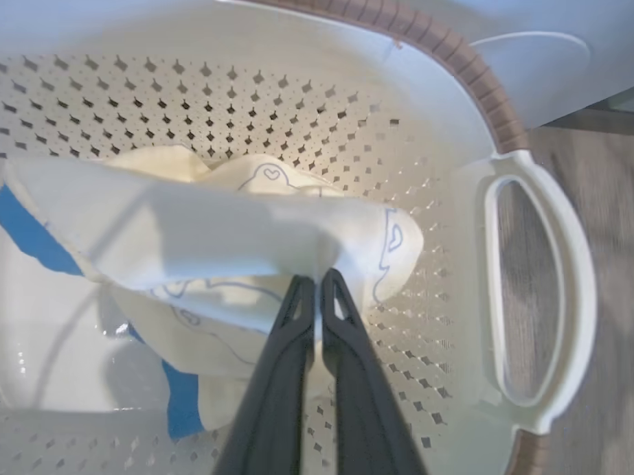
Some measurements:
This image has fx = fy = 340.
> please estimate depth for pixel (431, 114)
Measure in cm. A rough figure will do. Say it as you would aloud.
fourteen centimetres
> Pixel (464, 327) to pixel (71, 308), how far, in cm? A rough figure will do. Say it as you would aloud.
twenty-three centimetres
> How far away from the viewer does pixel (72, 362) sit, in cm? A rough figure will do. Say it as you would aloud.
twenty-one centimetres
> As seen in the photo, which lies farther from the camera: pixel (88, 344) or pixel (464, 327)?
pixel (88, 344)
